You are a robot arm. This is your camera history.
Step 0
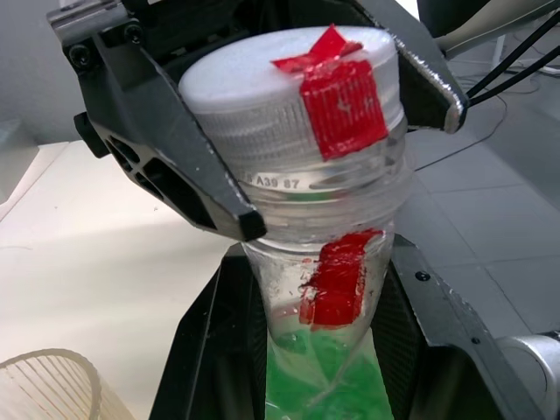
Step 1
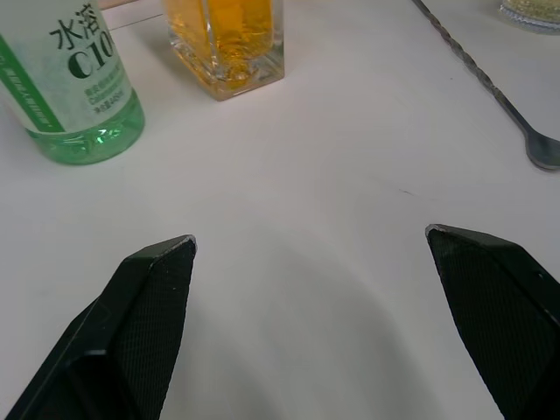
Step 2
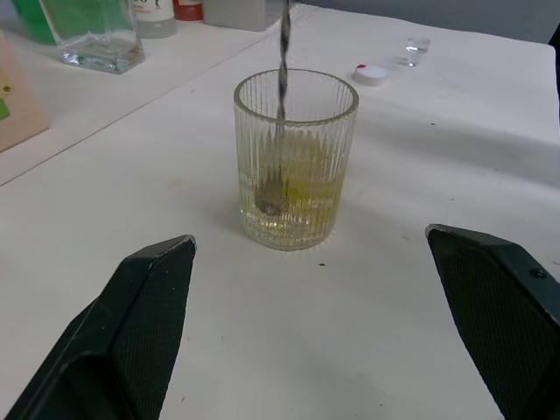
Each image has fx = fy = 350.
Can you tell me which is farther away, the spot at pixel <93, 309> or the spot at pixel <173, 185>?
The spot at pixel <173, 185>.

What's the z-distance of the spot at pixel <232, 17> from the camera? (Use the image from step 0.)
Around 9.3 centimeters.

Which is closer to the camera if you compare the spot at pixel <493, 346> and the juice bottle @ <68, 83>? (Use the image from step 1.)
The spot at pixel <493, 346>.

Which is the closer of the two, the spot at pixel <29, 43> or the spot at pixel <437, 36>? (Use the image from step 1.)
The spot at pixel <29, 43>.

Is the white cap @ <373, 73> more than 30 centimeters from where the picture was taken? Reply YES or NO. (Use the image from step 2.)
YES.

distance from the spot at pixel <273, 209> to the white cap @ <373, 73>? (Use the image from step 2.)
Around 28.0 centimeters.

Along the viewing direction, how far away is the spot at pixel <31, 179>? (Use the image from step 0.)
Around 47.8 centimeters.

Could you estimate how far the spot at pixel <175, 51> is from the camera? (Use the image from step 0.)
Around 9.1 centimeters.

